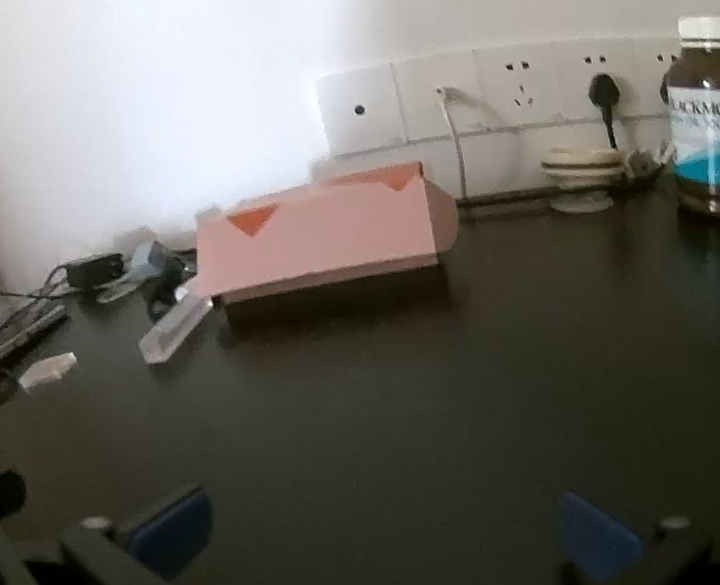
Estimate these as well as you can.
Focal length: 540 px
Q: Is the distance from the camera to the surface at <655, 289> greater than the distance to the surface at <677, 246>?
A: nope
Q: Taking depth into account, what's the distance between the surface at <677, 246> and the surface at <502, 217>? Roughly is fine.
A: 7 inches
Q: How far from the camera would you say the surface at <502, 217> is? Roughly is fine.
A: 18 inches
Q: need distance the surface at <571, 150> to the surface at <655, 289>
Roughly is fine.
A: 11 inches
